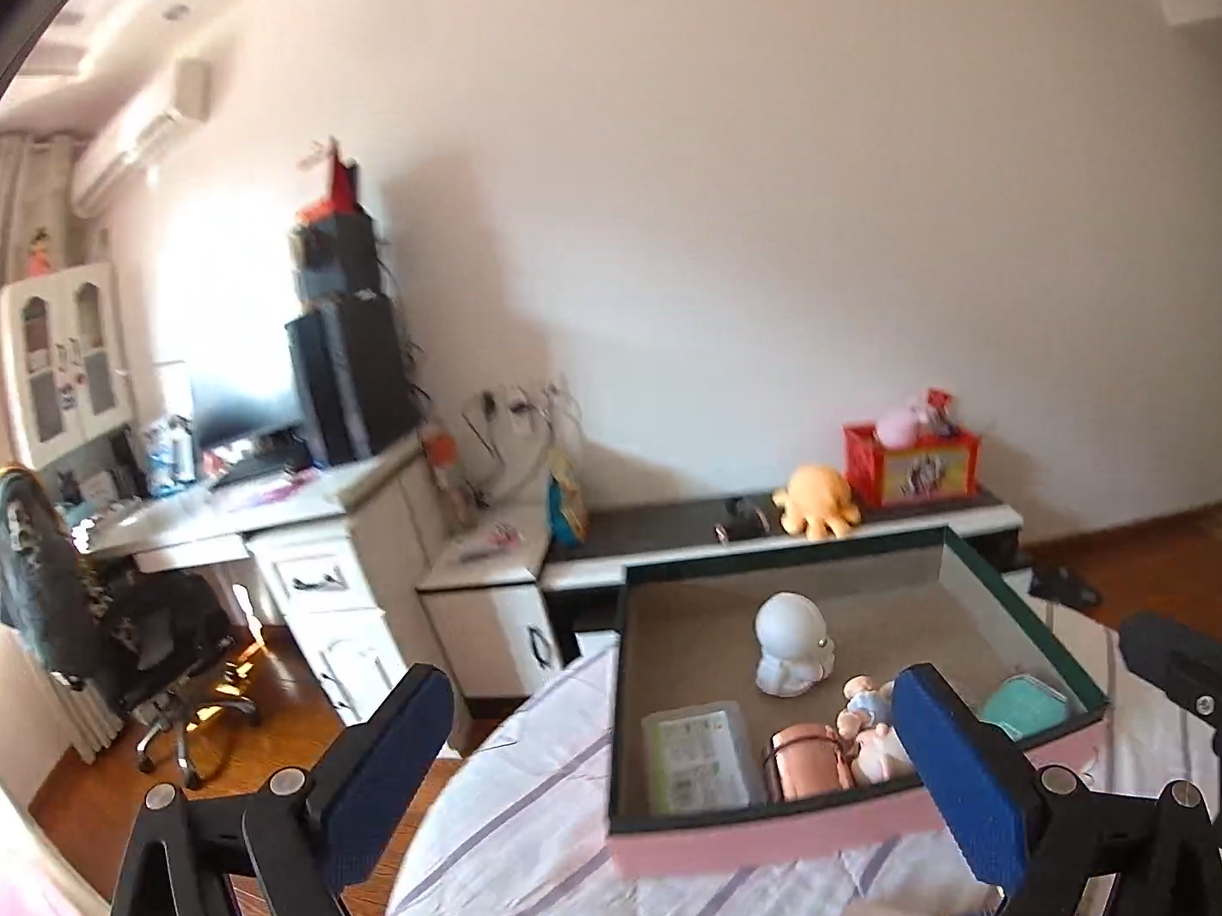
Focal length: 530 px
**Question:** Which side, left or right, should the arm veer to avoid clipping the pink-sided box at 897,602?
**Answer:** left

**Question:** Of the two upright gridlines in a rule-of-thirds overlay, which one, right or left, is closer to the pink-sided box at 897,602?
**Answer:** right

